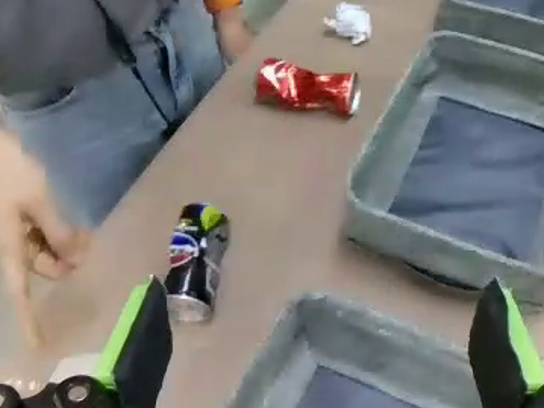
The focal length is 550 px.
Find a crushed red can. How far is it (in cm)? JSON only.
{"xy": [290, 85], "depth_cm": 67.0}
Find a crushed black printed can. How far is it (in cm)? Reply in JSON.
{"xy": [202, 232], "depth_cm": 53.2}
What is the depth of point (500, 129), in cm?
63.4
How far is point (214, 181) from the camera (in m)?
0.630
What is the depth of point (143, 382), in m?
0.114
